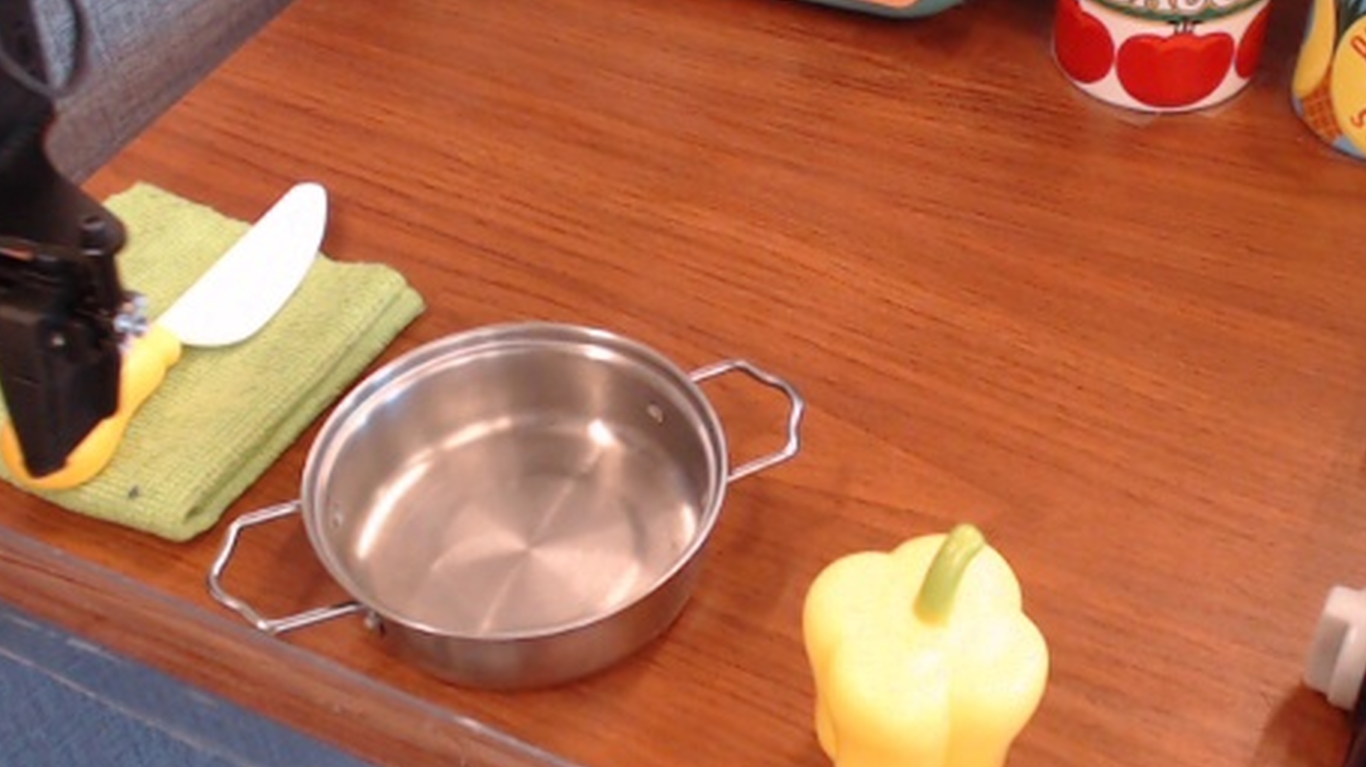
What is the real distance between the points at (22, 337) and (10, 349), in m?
0.006
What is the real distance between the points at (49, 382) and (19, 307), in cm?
1.7
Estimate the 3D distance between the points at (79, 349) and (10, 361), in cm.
1.3
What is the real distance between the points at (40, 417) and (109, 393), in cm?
2.6
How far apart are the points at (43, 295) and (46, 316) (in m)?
0.006
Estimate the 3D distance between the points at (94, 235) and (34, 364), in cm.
3.2
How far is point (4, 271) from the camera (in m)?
0.38
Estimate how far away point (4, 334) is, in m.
0.37
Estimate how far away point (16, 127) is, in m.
0.38
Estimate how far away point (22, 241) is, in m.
0.36
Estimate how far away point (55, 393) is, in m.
0.38
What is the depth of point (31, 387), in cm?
37.7
